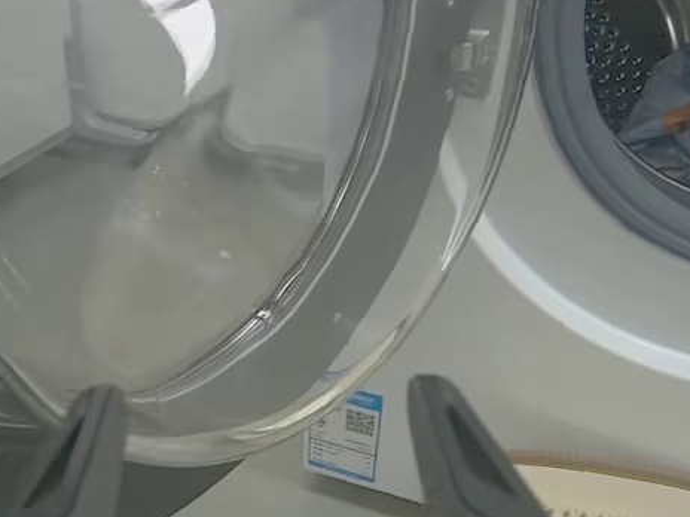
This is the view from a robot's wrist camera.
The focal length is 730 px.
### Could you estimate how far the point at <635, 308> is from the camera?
About 540 millimetres

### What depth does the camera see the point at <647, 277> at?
About 528 millimetres

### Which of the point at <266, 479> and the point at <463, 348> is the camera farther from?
The point at <266, 479>

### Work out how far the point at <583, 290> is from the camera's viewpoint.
About 545 millimetres

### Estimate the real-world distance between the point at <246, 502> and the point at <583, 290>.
About 353 millimetres

